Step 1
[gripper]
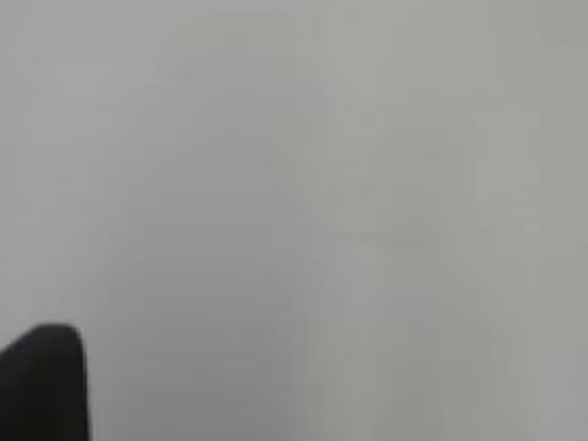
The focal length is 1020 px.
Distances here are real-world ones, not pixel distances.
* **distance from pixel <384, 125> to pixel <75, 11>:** 16 cm
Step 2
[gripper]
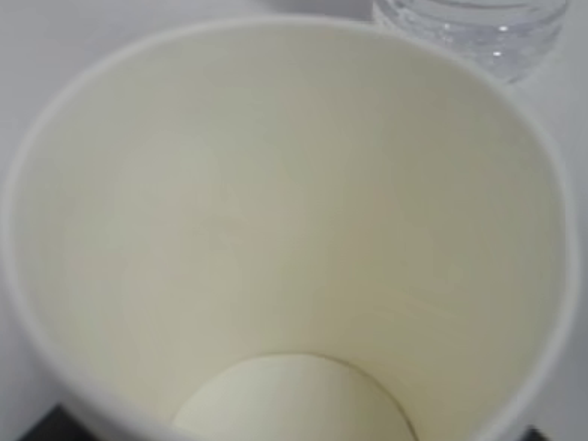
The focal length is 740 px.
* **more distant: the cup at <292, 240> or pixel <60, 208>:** the cup at <292, 240>
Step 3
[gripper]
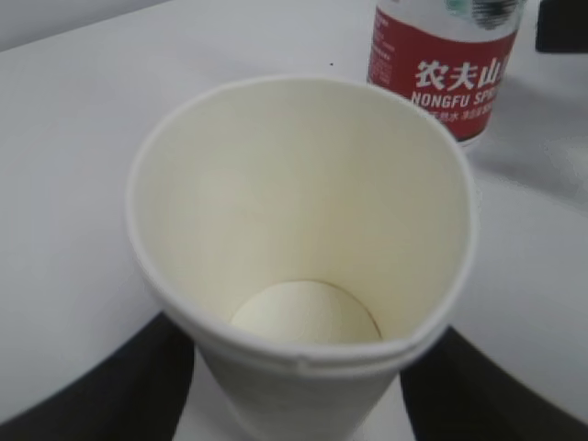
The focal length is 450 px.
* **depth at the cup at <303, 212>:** 14 cm
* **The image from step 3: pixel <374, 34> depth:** 21 cm
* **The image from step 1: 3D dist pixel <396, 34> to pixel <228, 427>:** 20 cm
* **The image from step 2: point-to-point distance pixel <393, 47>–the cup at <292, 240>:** 4 cm
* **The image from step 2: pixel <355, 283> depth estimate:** 14 cm
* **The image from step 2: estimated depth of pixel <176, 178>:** 12 cm
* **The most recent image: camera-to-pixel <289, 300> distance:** 16 cm
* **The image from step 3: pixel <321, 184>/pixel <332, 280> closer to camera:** pixel <321, 184>
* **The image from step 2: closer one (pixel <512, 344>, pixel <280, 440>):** pixel <512, 344>
